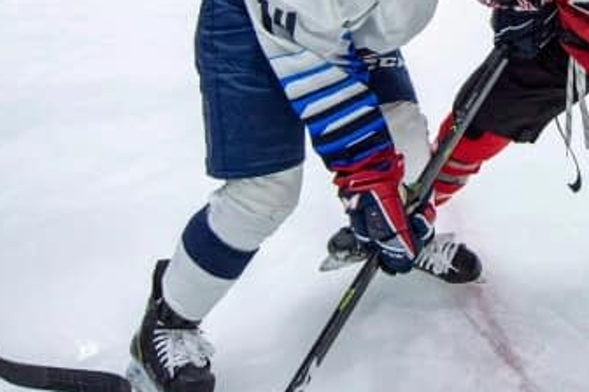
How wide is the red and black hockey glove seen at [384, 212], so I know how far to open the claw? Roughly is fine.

0.2 meters

